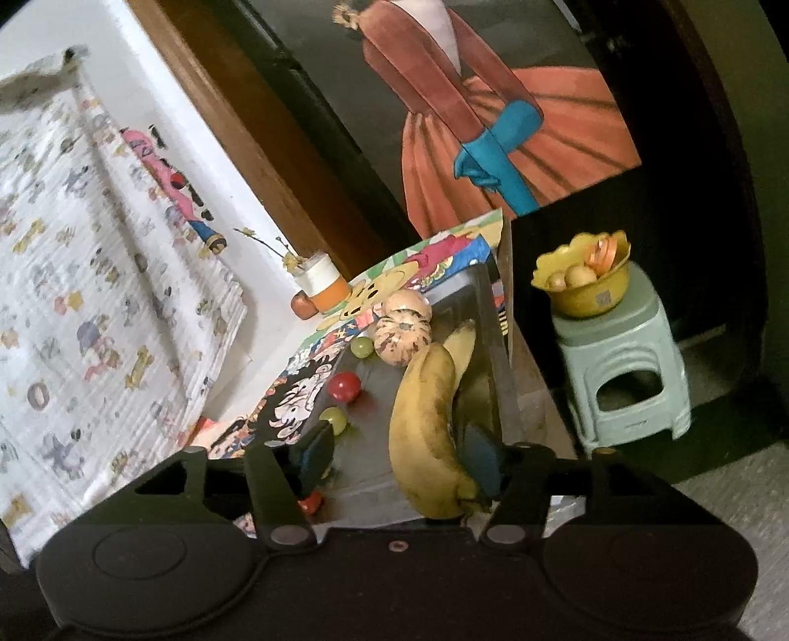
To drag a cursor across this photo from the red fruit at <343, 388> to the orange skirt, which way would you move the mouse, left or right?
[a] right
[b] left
[a]
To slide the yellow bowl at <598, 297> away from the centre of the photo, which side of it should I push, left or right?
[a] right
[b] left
[b]
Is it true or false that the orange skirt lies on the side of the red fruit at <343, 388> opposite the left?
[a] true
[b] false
[a]
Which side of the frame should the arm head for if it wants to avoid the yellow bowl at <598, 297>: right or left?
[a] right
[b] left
[b]
